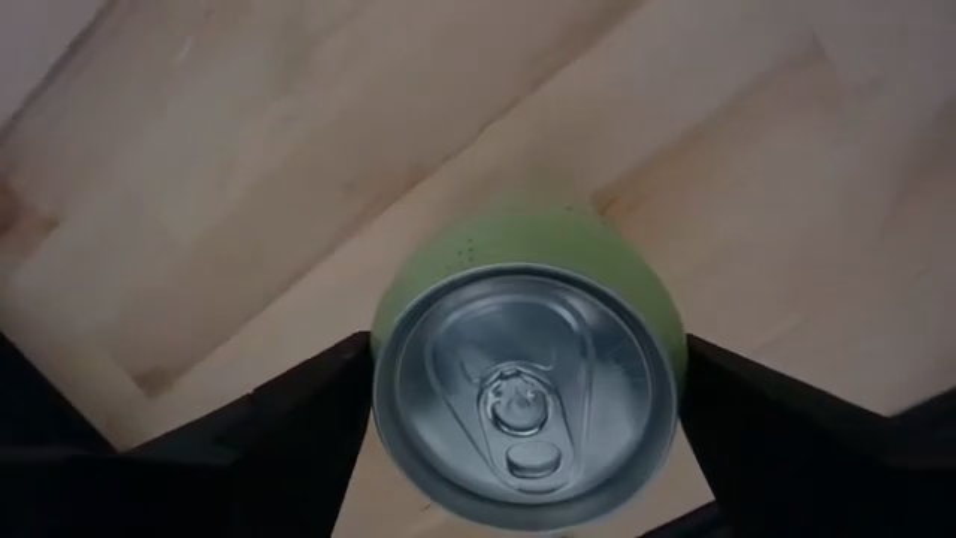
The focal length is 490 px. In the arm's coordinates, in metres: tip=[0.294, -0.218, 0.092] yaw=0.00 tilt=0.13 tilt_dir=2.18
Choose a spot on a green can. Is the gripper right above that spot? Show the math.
Green can: at (526, 374)
Spot straight below the gripper: (525, 357)
Error right in the picture ≈ 0.000 m
Error up in the picture ≈ 0.004 m
Picture right, in the arm's axes = (cos(yaw), sin(yaw)) = (cos(0.00), sin(0.00)) = (1.000, 0.000)
Picture up, in the arm's axes = (-sin(yaw), cos(yaw)) = (0.000, 1.000)
Move = error right × picture right + error up × picture up = 0.000 × (1.000, 0.000) + 0.004 × (0.000, 1.000) = (0.000, 0.004) m
Goal = tip + move = (0.294, -0.218) + (0.000, 0.004) = (0.294, -0.214) m
Length of the move = √(0.000² + 0.004²) = 0.004 m
Lined up (within 0.02 m)? 0.004 < 0.02, so yes
